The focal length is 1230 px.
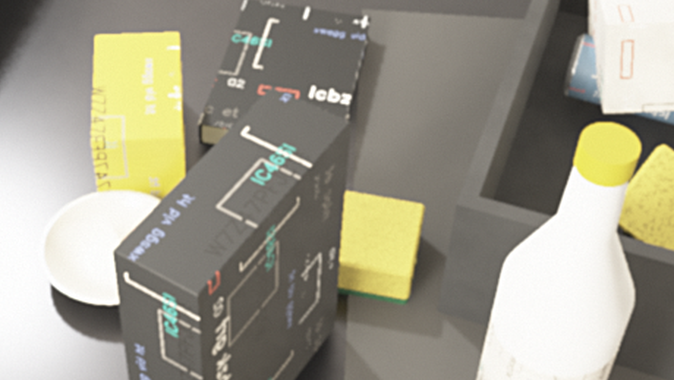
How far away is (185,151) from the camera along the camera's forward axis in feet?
3.378

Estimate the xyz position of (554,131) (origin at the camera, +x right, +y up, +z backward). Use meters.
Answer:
(0.187, 0.051, -1.063)

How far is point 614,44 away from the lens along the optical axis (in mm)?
937

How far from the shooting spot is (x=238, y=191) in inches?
28.10

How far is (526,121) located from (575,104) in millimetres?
51

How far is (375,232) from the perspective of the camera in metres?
0.929

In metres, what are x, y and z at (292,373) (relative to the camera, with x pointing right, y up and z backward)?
(-0.032, -0.130, -0.868)

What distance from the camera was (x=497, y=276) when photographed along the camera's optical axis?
87.7 cm

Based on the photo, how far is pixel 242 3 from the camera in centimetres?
116.8

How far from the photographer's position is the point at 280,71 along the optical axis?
1.068m

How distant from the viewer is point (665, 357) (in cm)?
87.8

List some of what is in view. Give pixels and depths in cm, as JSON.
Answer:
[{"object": "box", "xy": [138, 113], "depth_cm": 94.8}, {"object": "bottle", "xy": [554, 332], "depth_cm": 68.4}]

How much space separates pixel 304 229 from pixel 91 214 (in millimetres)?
261
